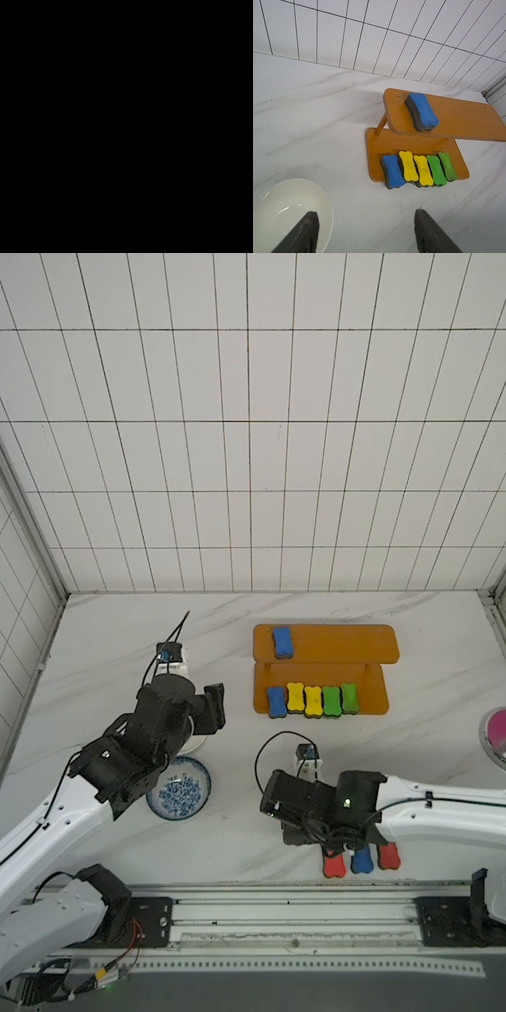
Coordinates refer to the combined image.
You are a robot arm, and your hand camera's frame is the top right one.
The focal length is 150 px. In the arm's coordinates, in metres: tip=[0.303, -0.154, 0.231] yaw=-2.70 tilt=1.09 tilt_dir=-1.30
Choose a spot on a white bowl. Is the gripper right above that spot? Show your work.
White bowl: pixel (280, 205)
Going straight down, the gripper lands at: (331, 228)
Offset right in the image ≈ -0.087 m
Offset up in the image ≈ 0.036 m
Image right, in the arm's axes = (cos(yaw), sin(yaw)) = (cos(-2.70), sin(-2.70)) = (-0.904, -0.427)
Image up, in the arm's axes = (-sin(yaw), cos(yaw)) = (0.427, -0.904)
Move = offset right × image right + offset up × image up = -0.087 × (-0.904, -0.427) + 0.036 × (0.427, -0.904) = (0.094, 0.005) m
Goal = tip + move = (0.303, -0.154) + (0.094, 0.005) = (0.397, -0.149) m
Length of the move = √(0.094² + 0.005²) = 0.094 m
Lined up (within 0.02 m)? 0.094 ≥ 0.02, so no
